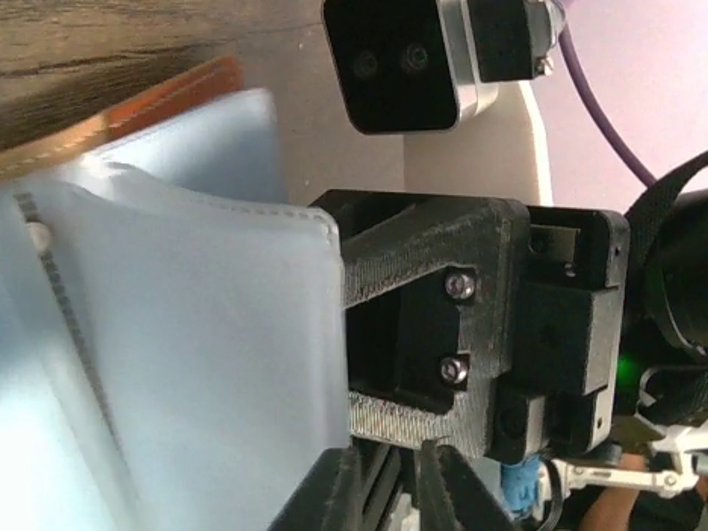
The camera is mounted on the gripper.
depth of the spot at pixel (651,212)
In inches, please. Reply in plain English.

Relative to the camera, the spot at pixel (651,212) sits at a depth of 7.8 inches.

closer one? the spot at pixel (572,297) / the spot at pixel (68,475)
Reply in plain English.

Of the spot at pixel (572,297) and the spot at pixel (68,475), the shallower in depth is the spot at pixel (68,475).

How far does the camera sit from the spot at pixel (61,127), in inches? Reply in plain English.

The estimated depth of the spot at pixel (61,127) from the camera is 4.8 inches.

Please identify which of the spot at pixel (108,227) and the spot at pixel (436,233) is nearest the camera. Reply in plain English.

The nearer to the camera, of the spot at pixel (108,227) and the spot at pixel (436,233), is the spot at pixel (108,227).

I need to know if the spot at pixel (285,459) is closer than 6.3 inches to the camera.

yes

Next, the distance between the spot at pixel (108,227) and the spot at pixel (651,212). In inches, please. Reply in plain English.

The direct distance between the spot at pixel (108,227) and the spot at pixel (651,212) works out to 6.8 inches.

